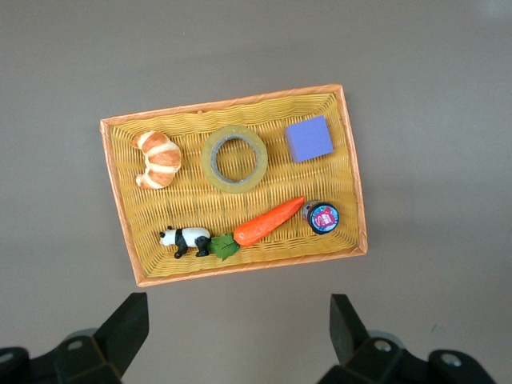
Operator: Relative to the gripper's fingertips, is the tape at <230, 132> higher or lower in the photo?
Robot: Higher.
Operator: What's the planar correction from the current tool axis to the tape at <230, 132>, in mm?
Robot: 36 millimetres to the left, 134 millimetres up.
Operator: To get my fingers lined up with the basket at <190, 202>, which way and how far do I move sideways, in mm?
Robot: 113 millimetres to the left.
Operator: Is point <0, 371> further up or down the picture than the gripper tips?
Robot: Down.
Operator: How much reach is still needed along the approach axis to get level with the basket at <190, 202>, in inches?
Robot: 15.8 inches.
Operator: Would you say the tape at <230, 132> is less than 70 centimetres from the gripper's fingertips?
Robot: Yes.
